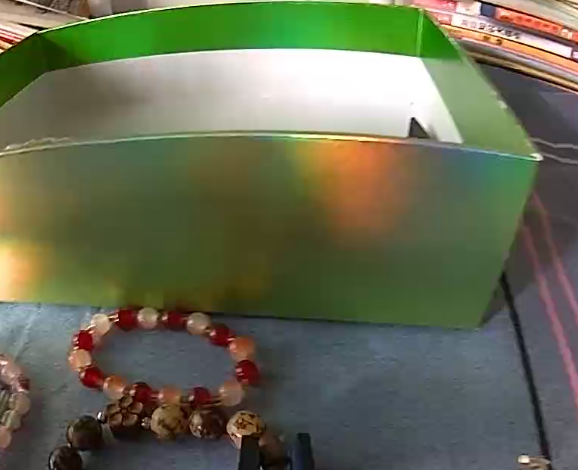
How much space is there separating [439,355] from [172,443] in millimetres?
95

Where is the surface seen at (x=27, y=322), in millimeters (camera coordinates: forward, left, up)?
(169, 108, -32)

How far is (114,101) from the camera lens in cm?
32.2

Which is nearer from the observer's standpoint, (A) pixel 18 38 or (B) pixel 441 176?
(B) pixel 441 176

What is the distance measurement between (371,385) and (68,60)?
0.31 meters

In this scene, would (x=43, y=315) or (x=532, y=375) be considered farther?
(x=43, y=315)

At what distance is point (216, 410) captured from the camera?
13.3 centimetres

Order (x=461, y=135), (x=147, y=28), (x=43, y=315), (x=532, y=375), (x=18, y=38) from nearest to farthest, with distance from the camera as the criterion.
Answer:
(x=532, y=375) → (x=43, y=315) → (x=461, y=135) → (x=147, y=28) → (x=18, y=38)

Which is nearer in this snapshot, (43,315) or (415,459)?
(415,459)

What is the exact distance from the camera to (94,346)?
0.16m

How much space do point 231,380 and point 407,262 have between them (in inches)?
2.69

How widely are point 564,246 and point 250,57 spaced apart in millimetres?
223

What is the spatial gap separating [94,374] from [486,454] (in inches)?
5.16

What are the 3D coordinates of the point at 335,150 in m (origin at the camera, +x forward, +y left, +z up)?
(0.119, -0.012, 0.022)

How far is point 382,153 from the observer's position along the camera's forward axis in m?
0.12

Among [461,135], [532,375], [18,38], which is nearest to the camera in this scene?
[532,375]

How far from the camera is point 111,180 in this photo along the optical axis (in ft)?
0.43

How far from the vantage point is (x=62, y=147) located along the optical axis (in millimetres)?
123

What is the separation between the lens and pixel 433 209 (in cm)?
12.8

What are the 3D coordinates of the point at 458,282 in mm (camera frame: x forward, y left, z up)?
(145, -55, -14)

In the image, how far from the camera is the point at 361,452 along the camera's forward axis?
12.5 centimetres

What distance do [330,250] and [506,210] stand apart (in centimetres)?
5.4

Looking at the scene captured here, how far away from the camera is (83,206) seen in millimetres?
137
